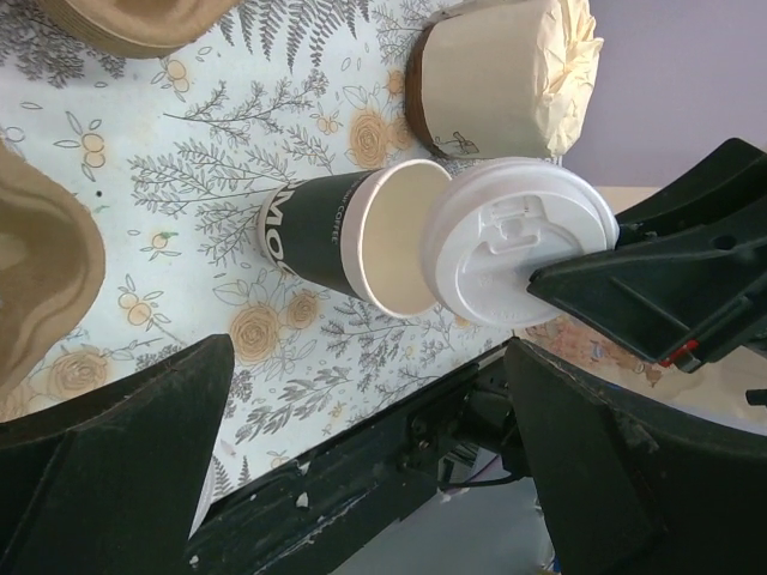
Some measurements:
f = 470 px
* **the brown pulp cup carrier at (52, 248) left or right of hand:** left
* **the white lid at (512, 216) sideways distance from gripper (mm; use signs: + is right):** +59
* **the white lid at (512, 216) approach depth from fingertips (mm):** 70
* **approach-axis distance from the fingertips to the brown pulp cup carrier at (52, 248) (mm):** 64
